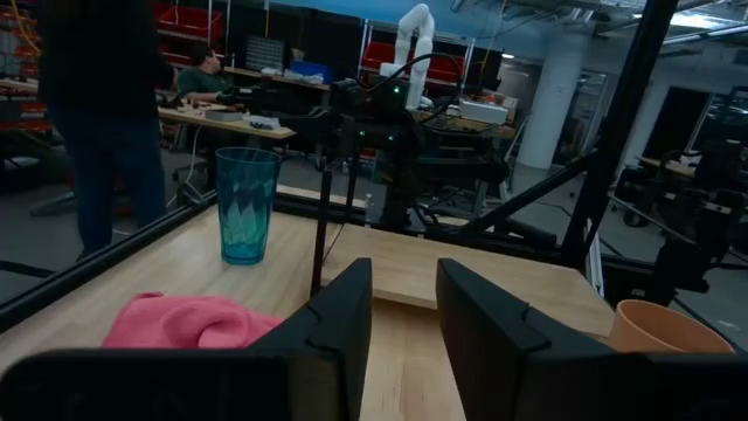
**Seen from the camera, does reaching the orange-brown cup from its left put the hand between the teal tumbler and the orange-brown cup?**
yes

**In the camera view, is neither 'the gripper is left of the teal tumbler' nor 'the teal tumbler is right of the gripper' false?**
no

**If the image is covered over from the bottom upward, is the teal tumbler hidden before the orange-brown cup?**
no

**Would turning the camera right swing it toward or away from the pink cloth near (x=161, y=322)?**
away from

